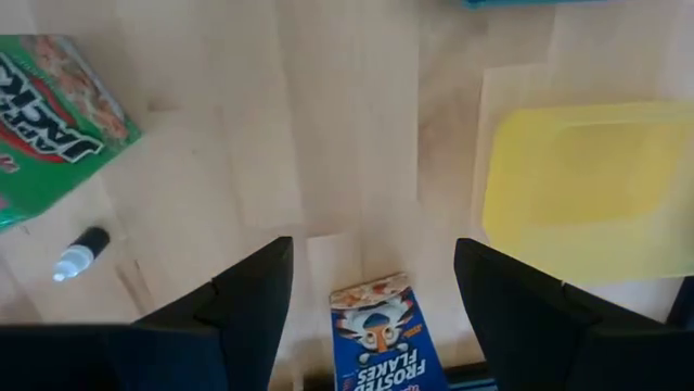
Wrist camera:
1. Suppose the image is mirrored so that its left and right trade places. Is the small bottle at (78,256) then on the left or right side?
right
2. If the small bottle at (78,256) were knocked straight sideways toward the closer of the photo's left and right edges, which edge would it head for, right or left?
left
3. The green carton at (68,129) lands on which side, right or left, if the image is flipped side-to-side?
right
